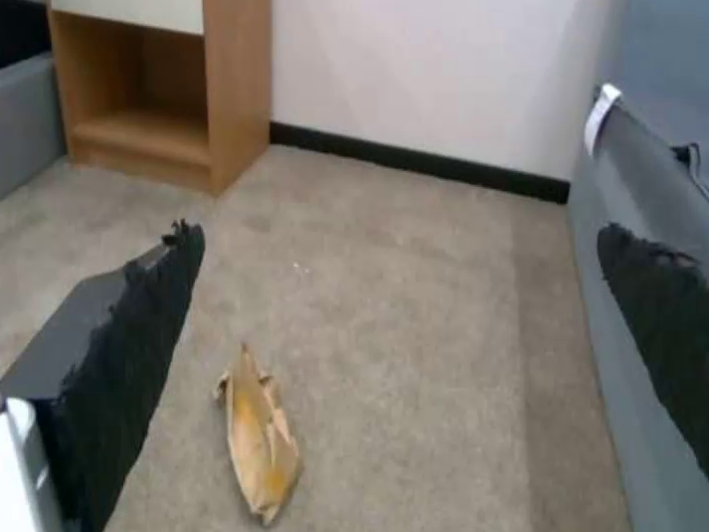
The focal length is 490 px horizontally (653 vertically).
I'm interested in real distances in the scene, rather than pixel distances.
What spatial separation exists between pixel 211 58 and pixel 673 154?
0.85 m

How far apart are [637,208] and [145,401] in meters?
0.69

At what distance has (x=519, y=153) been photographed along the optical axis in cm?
123.5

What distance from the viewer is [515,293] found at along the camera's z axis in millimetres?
933

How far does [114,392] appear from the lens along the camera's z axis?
0.273ft

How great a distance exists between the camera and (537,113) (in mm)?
1189

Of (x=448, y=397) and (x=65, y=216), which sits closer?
(x=448, y=397)

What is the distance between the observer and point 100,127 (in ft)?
3.91

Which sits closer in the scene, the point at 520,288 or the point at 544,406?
the point at 544,406

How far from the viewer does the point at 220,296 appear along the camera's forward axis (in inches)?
33.66

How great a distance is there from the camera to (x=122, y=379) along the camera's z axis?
8.6cm

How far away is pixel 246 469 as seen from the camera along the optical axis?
0.57 m

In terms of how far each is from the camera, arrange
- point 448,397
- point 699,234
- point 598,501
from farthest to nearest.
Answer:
point 448,397
point 598,501
point 699,234

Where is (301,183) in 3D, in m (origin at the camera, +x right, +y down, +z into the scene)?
(-0.131, -0.155, 1.209)

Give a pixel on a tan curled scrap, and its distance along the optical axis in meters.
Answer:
[259, 434], 0.592 meters

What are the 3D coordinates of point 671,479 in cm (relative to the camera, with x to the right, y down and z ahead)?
(30.7, 15.5, 46.9)

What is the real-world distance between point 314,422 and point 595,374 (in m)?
0.46

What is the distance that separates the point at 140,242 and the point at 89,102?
1.417 ft
